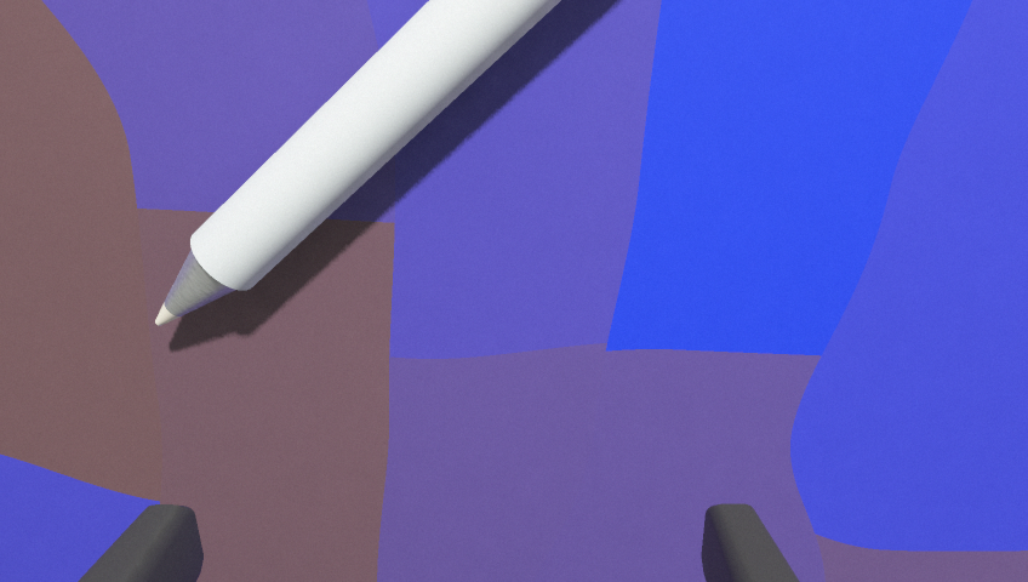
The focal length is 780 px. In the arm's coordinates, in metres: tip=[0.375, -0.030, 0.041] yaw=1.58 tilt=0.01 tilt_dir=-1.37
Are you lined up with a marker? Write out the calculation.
Marker: pixel (347, 143)
Going straight down, the gripper lands at: (473, 374)
Offset right in the picture ≈ -0.016 m
Offset up in the picture ≈ 0.043 m
Picture right, in the arm's axes = (cos(yaw), sin(yaw)) = (cos(1.58), sin(1.58)) = (-0.009, 1.000)
Picture up, in the arm's axes = (-sin(yaw), cos(yaw)) = (-1.000, -0.009)
Move = offset right · picture right + offset up · picture up = -0.016 · (-0.009, 1.000) + 0.043 · (-1.000, -0.009) = (-0.043, -0.016) m
Target = tip + move = (0.375, -0.030) + (-0.043, -0.016) = (0.332, -0.046) m
Length of the move = √((-0.043)² + (-0.016)²) = 0.046 m
Lined up (within 0.02 m)? 0.046 ≥ 0.02, so no
